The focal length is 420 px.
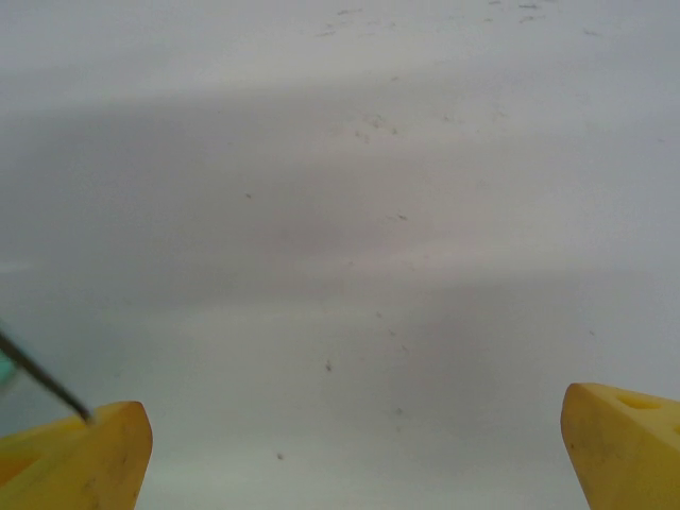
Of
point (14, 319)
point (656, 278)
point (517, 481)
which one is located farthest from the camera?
point (14, 319)

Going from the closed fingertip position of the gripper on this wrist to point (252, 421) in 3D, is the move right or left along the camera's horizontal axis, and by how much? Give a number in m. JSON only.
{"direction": "left", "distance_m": 0.045}

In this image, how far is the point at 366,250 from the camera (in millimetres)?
239

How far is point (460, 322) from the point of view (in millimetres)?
210

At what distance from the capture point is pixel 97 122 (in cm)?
33.7

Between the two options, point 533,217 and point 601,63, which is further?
point 601,63

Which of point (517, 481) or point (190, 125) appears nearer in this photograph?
point (517, 481)

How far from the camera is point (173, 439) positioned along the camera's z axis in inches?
8.12

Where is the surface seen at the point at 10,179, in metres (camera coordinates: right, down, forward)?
(-0.260, -0.059, 0.322)

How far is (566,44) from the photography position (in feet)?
0.951

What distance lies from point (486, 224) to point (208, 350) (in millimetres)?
169

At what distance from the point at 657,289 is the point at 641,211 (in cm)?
4.5

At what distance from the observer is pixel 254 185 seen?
0.277m

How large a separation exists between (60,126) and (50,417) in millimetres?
241

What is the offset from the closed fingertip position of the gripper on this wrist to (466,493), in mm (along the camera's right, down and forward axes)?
(52, 66, 81)

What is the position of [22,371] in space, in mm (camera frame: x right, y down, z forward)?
(-186, 68, 239)

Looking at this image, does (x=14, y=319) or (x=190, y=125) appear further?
(x=190, y=125)

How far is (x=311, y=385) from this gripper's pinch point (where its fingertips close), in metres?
0.119

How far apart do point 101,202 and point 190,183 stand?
68 millimetres

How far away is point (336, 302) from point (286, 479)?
8.9 cm

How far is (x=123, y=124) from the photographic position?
1.083ft

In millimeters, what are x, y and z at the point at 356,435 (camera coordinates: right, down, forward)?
(7, 85, 193)

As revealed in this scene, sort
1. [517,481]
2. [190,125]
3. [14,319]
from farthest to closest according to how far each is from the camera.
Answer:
[190,125], [14,319], [517,481]

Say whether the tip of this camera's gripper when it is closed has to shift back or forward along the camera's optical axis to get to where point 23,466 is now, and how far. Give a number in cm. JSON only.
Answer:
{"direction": "back", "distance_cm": 2.1}

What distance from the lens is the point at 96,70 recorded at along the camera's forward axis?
37.3 centimetres

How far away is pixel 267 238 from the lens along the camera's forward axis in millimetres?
255

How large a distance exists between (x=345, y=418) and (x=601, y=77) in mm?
268
